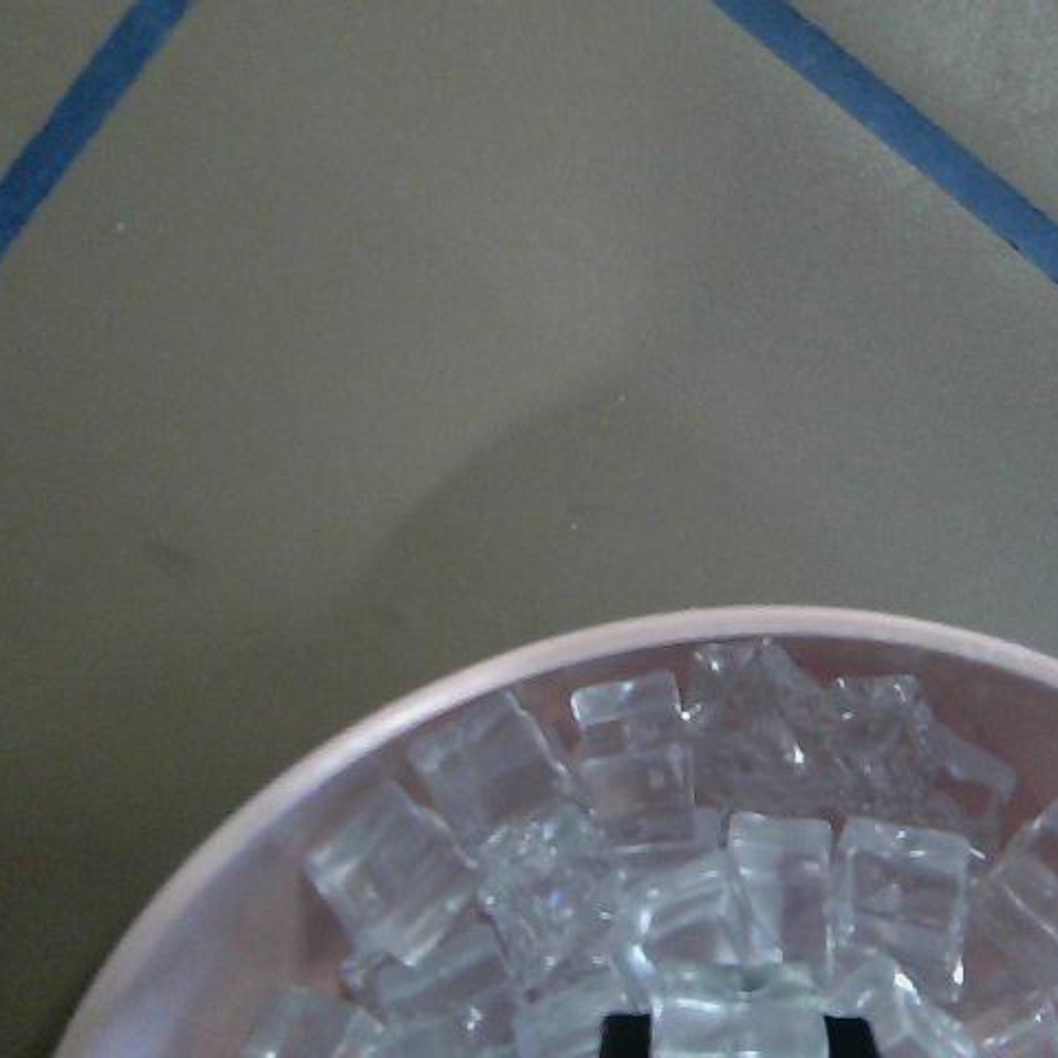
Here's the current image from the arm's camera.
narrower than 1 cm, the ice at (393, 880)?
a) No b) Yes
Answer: a
